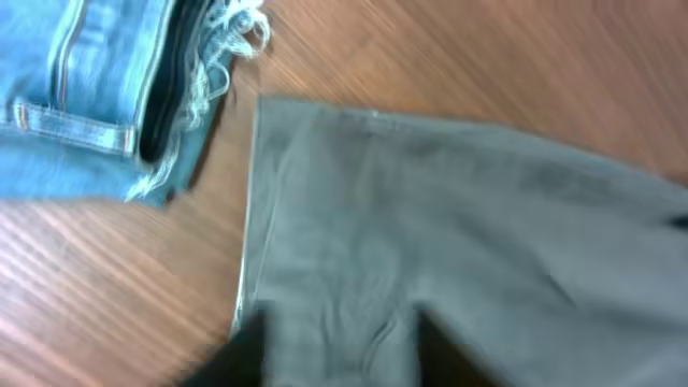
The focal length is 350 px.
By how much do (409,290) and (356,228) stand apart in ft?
0.233

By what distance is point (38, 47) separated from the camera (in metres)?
0.150

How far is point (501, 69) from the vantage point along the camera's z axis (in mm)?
297

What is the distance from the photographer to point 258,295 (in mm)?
251

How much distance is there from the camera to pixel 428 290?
11.50 inches

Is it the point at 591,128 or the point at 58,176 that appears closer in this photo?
the point at 58,176

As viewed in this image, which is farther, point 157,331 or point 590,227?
point 590,227

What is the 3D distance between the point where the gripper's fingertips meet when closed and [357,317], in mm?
189

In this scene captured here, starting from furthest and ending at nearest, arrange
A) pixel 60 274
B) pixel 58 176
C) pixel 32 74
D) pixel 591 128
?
pixel 591 128 → pixel 60 274 → pixel 58 176 → pixel 32 74

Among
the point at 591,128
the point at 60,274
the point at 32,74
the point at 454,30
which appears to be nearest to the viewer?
the point at 32,74

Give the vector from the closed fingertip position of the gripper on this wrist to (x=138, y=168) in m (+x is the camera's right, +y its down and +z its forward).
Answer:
(-0.109, -0.048, 0.089)

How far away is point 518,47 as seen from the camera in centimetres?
30.1

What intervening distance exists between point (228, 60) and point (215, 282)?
14.7 cm

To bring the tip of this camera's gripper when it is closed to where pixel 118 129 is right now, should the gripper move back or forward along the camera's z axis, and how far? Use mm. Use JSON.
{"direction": "forward", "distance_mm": 60}

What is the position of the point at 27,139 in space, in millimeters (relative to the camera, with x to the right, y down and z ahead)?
(-168, -29, 183)

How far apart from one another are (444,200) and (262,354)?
0.239 m

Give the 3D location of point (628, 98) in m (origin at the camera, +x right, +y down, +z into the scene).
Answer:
(0.285, -0.097, 0.347)

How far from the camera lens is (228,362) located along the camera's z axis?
0.062m

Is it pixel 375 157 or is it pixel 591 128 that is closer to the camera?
pixel 375 157

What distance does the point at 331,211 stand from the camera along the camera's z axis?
0.262 meters

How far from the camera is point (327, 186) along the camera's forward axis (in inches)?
10.20

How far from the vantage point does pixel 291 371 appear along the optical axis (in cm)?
26.1

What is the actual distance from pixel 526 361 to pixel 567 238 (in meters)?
0.125

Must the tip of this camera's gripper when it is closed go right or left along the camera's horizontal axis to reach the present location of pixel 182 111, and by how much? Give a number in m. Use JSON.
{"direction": "left", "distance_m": 0.092}

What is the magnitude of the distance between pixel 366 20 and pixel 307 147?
104 mm

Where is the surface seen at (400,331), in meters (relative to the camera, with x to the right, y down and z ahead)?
(0.046, 0.113, 0.286)

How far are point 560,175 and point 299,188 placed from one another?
0.246 m
